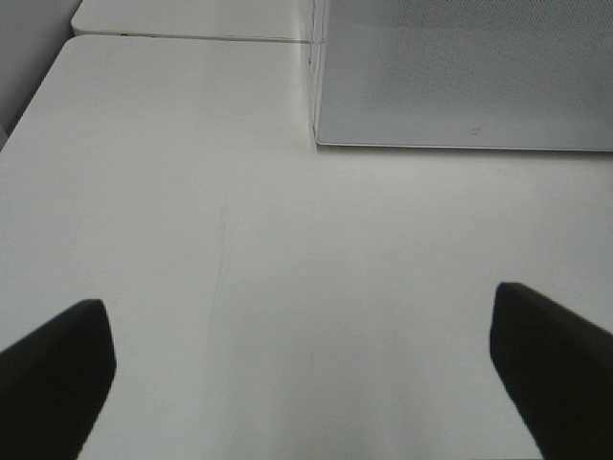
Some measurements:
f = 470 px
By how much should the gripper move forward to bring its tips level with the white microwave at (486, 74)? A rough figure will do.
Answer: 37 centimeters
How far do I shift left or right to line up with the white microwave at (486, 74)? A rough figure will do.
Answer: right by 18 centimeters
